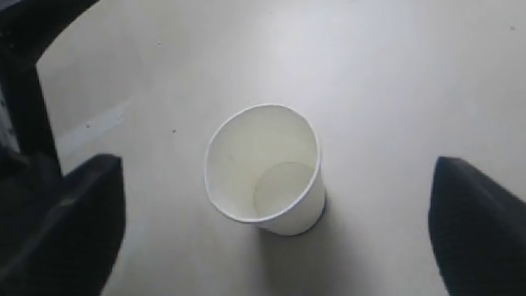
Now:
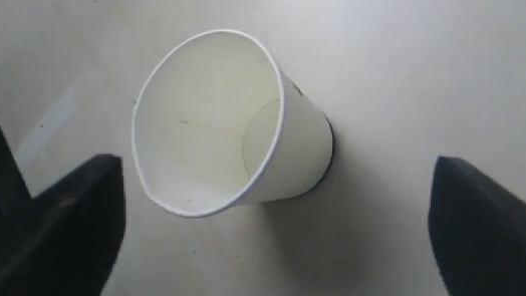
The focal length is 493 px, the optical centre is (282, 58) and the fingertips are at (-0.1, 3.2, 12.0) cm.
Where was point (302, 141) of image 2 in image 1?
[315, 195]
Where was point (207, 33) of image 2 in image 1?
[272, 104]
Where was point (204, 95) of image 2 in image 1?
[249, 144]
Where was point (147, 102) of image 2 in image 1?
[219, 137]
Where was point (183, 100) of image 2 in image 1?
[237, 143]
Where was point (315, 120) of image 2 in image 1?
[321, 187]
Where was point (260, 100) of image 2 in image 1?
[279, 159]
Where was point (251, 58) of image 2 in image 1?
[292, 131]
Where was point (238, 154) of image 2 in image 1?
[252, 191]
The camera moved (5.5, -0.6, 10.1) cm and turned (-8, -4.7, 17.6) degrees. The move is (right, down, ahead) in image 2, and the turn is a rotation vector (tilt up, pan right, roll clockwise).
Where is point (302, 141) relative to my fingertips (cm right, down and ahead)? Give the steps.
Match in image 1: (315, 195)
Lens distortion: small
Without the rotation = (315, 195) rotated by (8, 4.7, -17.6) degrees = (383, 103)
Parallax in x = 383 - 302 = 81 px
Pixels from centre = 383 - 282 = 101 px
Depth = (focal length * move right - pixels from centre * move ahead) / parallax = (493 * 5.5 - 101 * 10.1) / 81 = (2711.5 - 1020.1) / 81 = 1691.4 / 81 = 20.9 cm
Right of the camera = (x - centre x) * depth / focal length = (302 - 282) * 20.9 / 493 = 0.8 cm
Down from the camera = (y - centre y) * depth / focal length = (141 - 58) * 20.9 / 493 = 3.5 cm
From the fingertips = (right, down, depth) - fingertips = (0.8, 3.5, 20.9) - (-0.1, 3.2, 12.0) = (0.9, 0.3, 8.9) cm
Between the fingers? no
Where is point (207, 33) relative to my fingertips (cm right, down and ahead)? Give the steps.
Match in image 1: (272, 104)
Lens distortion: small
Without the rotation = (272, 104) rotated by (8, 4.7, -17.6) degrees = (316, 31)
Parallax in x = 316 - 207 = 109 px
Pixels from centre = 316 - 282 = 34 px
Depth = (focal length * move right - pixels from centre * move ahead) / parallax = (493 * 5.5 - 34 * 10.1) / 109 = (2711.5 - 343.4) / 109 = 2368.1 / 109 = 21.7 cm
Right of the camera = (x - centre x) * depth / focal length = (207 - 282) * 21.7 / 493 = -3.3 cm
Down from the camera = (y - centre y) * depth / focal length = (33 - 58) * 21.7 / 493 = -1.1 cm
From the fingertips = (right, down, depth) - fingertips = (-3.3, -1.1, 21.7) - (-0.1, 3.2, 12.0) = (-3.2, -4.3, 9.7) cm
Between the fingers? no
